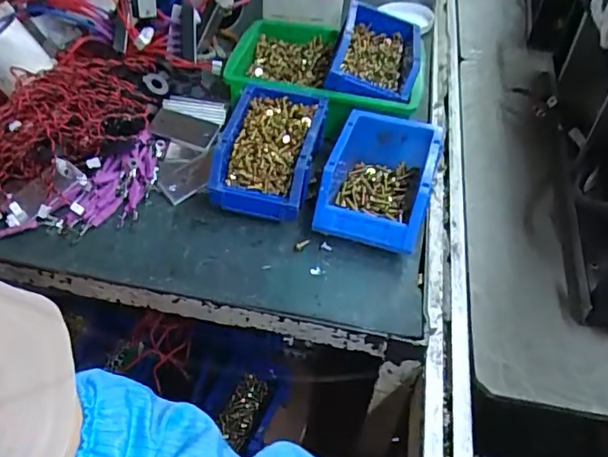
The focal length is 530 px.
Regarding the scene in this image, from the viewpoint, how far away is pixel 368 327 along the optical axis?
0.504 meters

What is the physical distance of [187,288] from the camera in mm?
523

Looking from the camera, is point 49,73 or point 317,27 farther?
point 317,27

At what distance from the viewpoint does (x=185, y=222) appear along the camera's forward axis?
1.922 ft

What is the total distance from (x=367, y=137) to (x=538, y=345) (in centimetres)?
29.1

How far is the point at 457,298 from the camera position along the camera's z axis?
56.7 cm

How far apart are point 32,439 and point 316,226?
364mm

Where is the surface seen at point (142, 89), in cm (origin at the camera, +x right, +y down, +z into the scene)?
(-21.7, -18.6, 70.1)

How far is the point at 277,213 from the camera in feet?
1.889

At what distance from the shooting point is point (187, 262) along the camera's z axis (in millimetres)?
551

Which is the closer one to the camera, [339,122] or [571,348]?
[571,348]

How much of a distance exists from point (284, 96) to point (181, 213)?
0.622ft

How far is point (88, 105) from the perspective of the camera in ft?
2.095

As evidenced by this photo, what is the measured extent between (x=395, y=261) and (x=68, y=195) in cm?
37.0

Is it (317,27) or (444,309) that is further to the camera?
(317,27)

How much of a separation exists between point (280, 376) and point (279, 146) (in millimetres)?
482

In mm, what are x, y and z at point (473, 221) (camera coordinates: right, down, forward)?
(199, -8, 638)

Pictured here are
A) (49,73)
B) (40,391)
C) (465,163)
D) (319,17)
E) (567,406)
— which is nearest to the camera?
(40,391)

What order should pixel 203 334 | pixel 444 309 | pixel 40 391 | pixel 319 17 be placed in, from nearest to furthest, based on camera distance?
pixel 40 391
pixel 444 309
pixel 319 17
pixel 203 334

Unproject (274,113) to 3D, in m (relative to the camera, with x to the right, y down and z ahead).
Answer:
(-0.036, -0.137, 0.630)

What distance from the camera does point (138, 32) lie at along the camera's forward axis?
2.307 feet

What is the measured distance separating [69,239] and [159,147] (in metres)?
0.169

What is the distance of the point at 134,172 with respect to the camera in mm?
615
